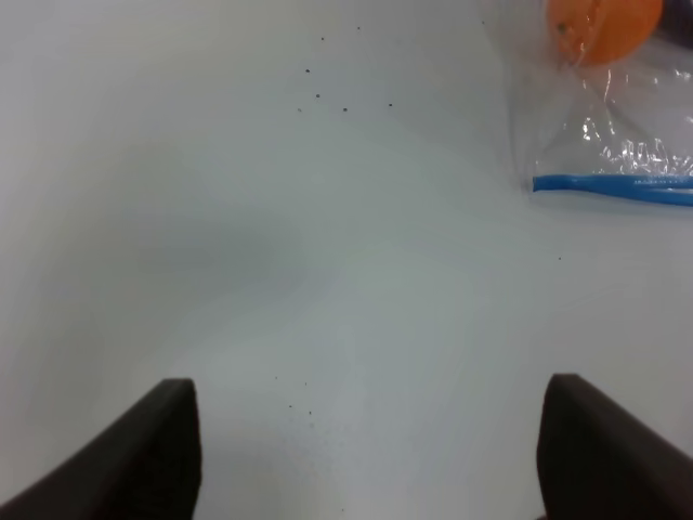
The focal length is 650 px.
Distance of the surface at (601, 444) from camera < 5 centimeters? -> no
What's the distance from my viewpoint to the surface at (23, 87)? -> 44.4 centimeters
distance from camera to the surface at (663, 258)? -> 41.3 centimeters
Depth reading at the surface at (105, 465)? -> 9.0 centimeters
